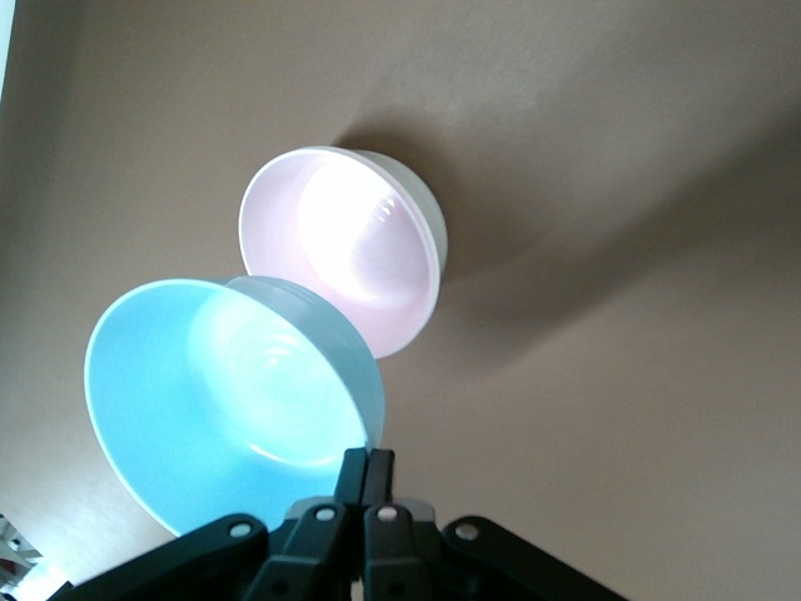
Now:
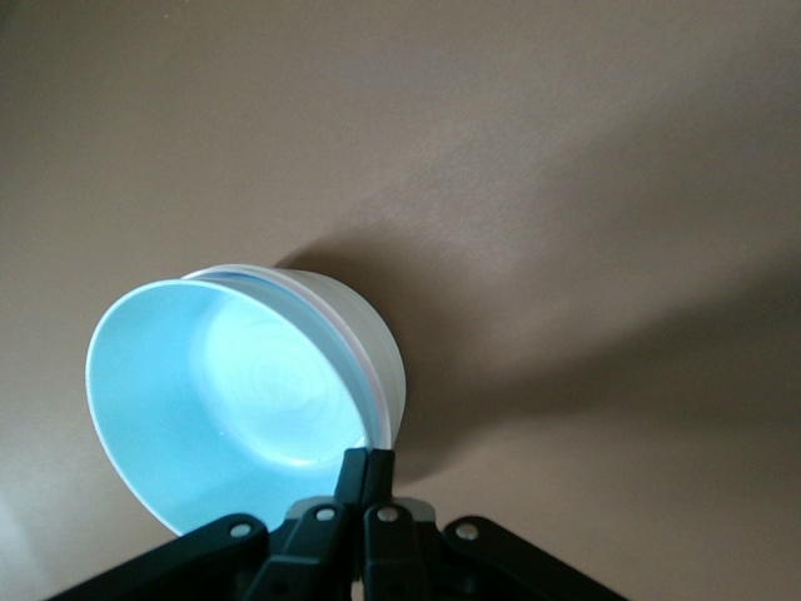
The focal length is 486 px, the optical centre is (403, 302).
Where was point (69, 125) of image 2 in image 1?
[154, 91]
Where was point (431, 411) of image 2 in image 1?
[492, 244]
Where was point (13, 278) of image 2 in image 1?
[142, 232]
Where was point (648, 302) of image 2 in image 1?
[650, 101]
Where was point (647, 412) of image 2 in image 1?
[665, 195]
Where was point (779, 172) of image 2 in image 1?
out of view
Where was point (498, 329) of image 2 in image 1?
[532, 160]
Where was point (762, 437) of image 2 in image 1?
[763, 189]
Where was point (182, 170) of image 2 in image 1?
[252, 102]
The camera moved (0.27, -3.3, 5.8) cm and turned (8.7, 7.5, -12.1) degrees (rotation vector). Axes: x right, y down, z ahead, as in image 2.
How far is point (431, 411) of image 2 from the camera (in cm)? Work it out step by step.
Match in image 1: (492, 244)
Lens distortion: small
Corrected for the turn = (492, 244) rotated by (-8.7, -7.5, 12.1) degrees = (430, 331)
Parallax in y = 331 - 411 = -80 px
Pixels from centre = 331 - 302 = 29 px
Depth = (focal length * move down - pixels from centre * move ahead) / parallax = (486 * (-3.3) - 29 * 5.8) / (-80) = (-1603.8 - 168.2) / (-80) = -1772 / (-80) = 22.1 cm
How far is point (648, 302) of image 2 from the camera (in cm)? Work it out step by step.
Match in image 1: (650, 101)
Lens distortion: small
Corrected for the turn = (650, 101) rotated by (-8.7, -7.5, 12.1) degrees = (592, 235)
Parallax in y = 235 - 302 = -67 px
Pixels from centre = 235 - 302 = -67 px
Depth = (focal length * move down - pixels from centre * move ahead) / parallax = (486 * (-3.3) - (-67) * 5.8) / (-67) = (-1603.8 - (-388.6)) / (-67) = -1215.2 / (-67) = 18.1 cm
